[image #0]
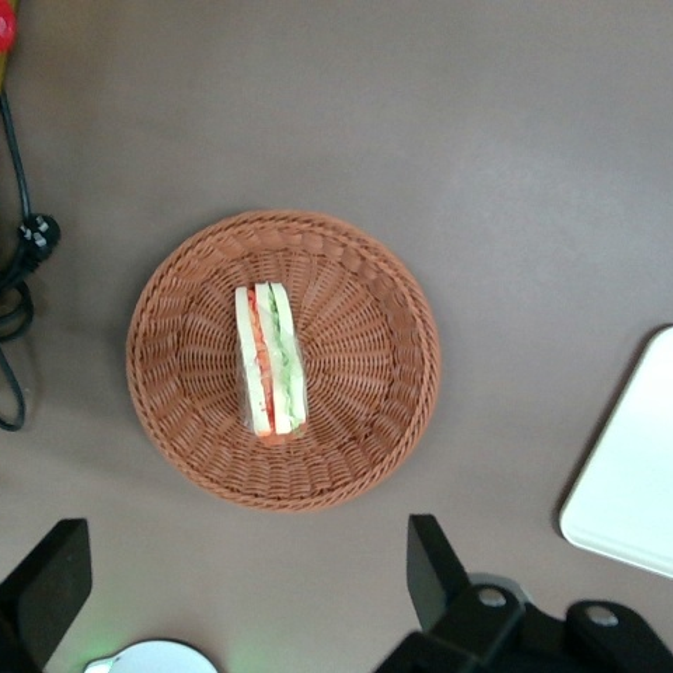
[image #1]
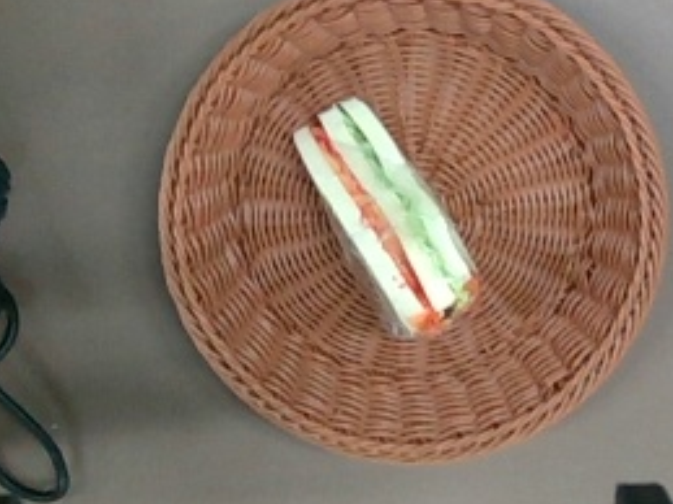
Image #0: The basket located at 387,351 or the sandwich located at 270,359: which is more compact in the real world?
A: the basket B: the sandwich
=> B
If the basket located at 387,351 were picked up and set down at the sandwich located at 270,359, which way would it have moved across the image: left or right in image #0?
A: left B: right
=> A
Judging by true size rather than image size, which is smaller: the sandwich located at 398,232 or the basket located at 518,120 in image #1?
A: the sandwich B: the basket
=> A
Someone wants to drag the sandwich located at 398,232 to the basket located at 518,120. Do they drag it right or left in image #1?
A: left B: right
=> B
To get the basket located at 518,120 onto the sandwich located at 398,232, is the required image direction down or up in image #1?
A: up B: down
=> B
